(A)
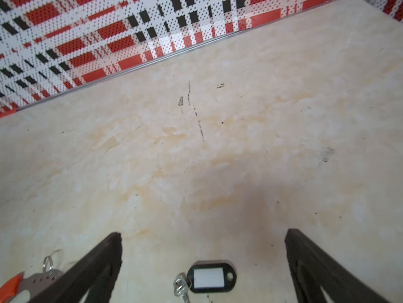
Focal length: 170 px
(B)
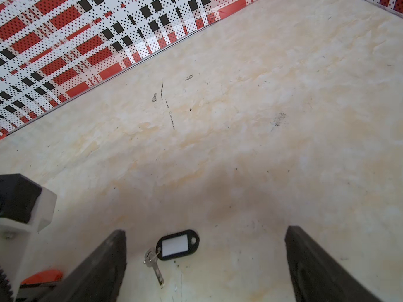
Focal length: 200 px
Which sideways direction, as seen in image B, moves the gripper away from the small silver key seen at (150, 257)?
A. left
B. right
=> B
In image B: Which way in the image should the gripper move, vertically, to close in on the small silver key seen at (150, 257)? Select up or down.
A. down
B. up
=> A
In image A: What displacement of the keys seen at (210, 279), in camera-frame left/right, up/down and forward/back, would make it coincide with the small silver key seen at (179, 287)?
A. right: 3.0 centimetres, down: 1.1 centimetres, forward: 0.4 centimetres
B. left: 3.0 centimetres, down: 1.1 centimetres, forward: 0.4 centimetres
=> B
